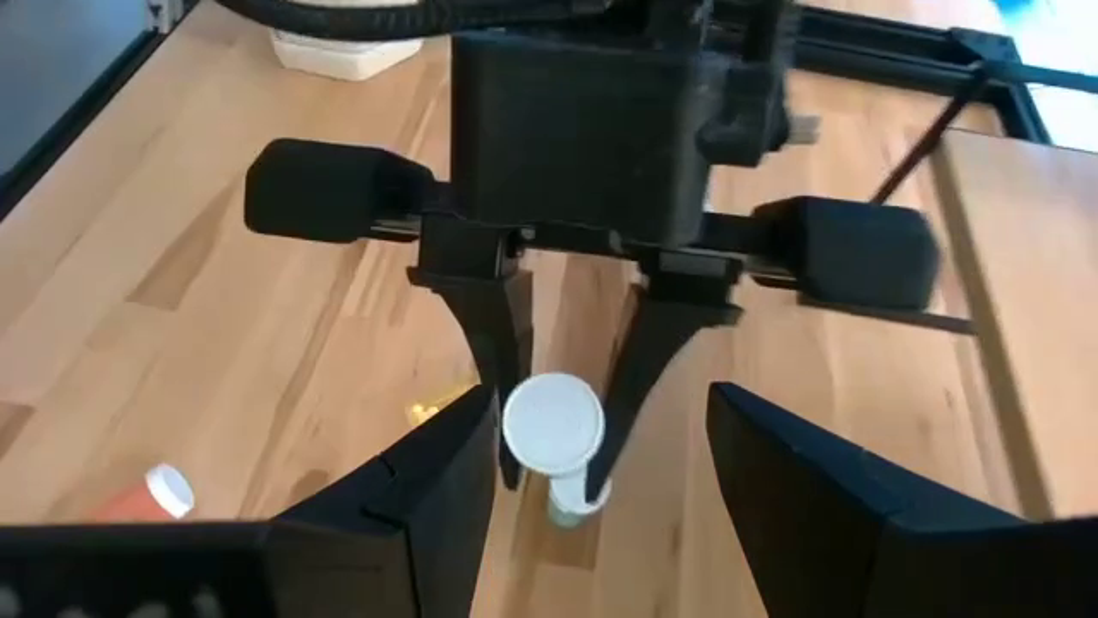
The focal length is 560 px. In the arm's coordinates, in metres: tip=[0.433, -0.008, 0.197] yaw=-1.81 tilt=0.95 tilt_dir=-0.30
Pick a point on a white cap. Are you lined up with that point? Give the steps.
White cap: pixel (168, 488)
Spot straight below the gripper: (587, 469)
Offset right in the picture ≈ -0.185 m
Offset up in the picture ≈ 0.027 m (measured parallel to the ground, though from here the point appears below the landing spot)
Picture right, in the arm's axes = (cos(yaw), sin(yaw)) = (cos(-1.81), sin(-1.81)) = (-0.237, -0.972)
Picture up, in the arm's axes = (-sin(yaw), cos(yaw)) = (0.972, -0.237)
Move = offset right * picture right + offset up * picture up = -0.185 * (-0.237, -0.972) + 0.027 * (0.972, -0.237) = (0.070, 0.173) m
Target = tip + move = (0.433, -0.008) + (0.070, 0.173) = (0.503, 0.165) m
Distance to move = sqrt(0.070^2 + 0.173^2) = 0.187 m
Lined up (within 0.02 m)? 0.187 >= 0.02, so no
